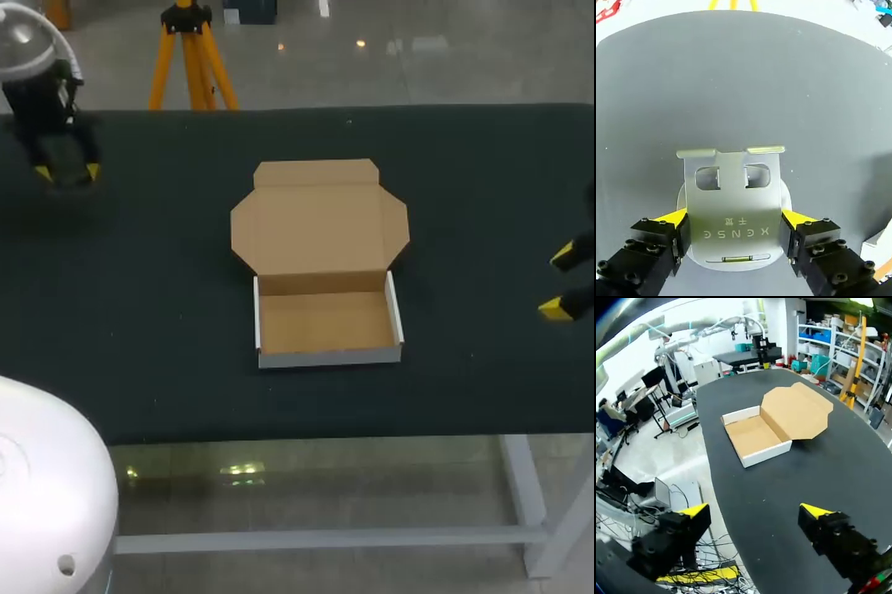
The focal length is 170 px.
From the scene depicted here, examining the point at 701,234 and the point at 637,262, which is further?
the point at 701,234

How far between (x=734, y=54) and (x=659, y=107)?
5.37 inches

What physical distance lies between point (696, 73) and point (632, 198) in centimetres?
20.2

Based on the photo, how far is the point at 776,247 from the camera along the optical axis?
0.10 m

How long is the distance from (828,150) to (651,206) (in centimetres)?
27.2

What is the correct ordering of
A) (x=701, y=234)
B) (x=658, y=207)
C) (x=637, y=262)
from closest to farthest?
(x=637, y=262), (x=701, y=234), (x=658, y=207)

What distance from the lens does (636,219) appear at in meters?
0.19

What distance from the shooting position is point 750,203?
9.8 cm

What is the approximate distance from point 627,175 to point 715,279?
20.9cm

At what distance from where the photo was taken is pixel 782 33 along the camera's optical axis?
23.8cm

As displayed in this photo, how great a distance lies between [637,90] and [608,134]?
8.3cm

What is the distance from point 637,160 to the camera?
194 millimetres

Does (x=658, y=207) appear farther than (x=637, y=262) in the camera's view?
Yes

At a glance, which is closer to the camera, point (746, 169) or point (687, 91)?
point (746, 169)

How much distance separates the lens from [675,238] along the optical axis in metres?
0.07

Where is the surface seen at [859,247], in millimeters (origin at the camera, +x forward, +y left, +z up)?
(233, -244, -204)

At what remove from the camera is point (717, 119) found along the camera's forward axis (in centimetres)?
21.3

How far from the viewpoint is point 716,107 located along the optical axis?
21.4 cm

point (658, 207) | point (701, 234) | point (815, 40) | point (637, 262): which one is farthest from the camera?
point (815, 40)

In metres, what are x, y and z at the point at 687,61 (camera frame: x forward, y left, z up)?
(0.213, 0.084, 0.130)

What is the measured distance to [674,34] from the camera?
213 millimetres

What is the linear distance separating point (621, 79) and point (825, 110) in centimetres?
33.3

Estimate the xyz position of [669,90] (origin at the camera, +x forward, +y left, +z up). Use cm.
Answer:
(20.7, 10.4, 8.3)
